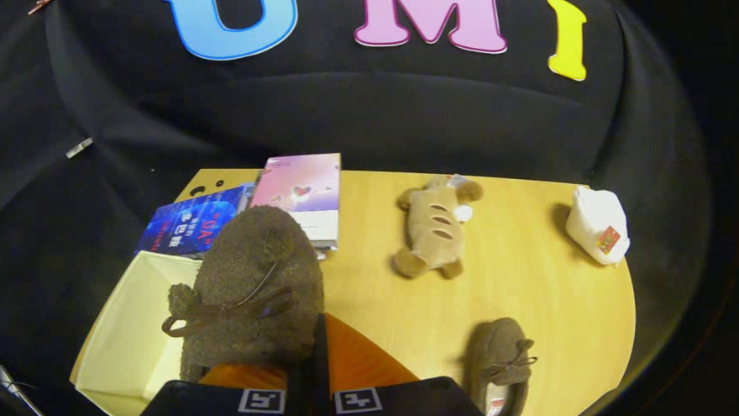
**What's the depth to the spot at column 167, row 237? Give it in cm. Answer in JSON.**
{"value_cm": 44.0}

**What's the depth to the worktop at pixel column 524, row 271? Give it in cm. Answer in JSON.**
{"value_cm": 44.6}

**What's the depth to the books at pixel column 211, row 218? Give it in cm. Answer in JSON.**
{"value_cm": 46.4}

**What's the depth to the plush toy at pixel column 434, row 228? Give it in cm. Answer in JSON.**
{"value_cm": 45.1}

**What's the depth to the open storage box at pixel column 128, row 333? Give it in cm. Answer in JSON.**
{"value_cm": 23.2}

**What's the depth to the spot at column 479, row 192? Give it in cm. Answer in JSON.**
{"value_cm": 51.0}

